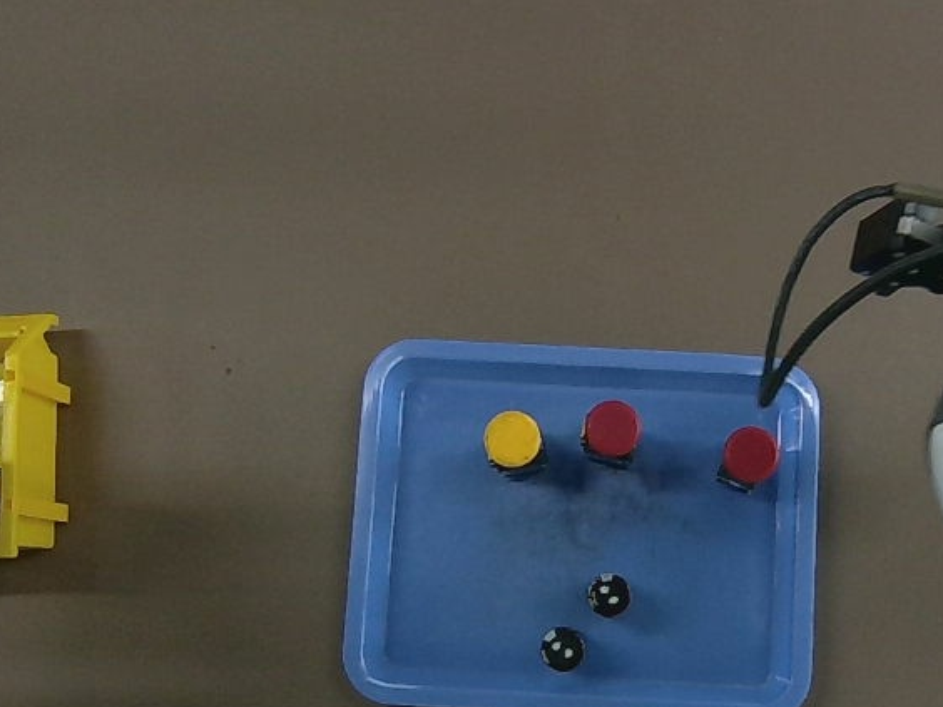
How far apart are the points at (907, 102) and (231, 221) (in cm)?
53.0
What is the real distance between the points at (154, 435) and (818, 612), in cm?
50.9
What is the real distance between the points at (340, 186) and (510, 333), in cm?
17.7
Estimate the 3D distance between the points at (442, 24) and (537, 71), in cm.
8.2
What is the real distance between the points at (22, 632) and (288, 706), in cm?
20.3
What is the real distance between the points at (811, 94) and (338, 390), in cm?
43.0
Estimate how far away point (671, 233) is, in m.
0.88
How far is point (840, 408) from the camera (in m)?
0.86
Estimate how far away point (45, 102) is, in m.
0.89
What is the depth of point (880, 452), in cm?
85.6
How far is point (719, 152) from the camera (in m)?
0.89
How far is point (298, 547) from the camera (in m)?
0.85
